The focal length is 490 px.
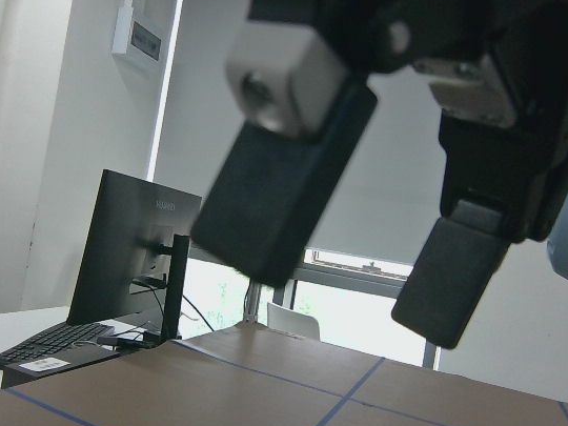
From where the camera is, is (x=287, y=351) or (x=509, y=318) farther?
(x=509, y=318)

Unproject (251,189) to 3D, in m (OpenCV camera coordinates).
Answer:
(-0.010, -0.007, 0.146)

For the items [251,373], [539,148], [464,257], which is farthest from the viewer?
[251,373]

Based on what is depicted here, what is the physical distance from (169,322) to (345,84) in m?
1.102

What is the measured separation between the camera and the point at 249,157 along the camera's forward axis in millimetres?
149

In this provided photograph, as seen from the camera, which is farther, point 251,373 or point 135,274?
point 135,274

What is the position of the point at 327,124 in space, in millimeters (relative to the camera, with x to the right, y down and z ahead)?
(12, -24, 135)

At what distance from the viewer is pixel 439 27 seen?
136mm

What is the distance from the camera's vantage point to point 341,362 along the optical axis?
1.129m

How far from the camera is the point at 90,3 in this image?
85.81 inches

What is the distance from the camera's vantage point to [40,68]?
2.088 m

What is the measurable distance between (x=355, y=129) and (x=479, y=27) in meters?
0.047

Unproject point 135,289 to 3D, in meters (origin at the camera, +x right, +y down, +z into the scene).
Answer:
(-0.344, 0.178, 1.117)

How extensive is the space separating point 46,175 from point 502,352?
2118 mm

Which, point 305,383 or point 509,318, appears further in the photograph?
point 509,318

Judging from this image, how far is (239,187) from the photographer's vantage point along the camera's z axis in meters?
0.149

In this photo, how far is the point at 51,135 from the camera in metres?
2.068

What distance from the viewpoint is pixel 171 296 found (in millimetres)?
1163

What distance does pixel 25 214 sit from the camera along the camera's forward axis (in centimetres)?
207.6

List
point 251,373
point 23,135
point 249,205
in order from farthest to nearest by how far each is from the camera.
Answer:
point 23,135, point 251,373, point 249,205

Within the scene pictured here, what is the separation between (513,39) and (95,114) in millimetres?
2381

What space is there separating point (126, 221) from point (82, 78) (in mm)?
1446

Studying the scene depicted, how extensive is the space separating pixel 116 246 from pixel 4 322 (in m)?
0.545
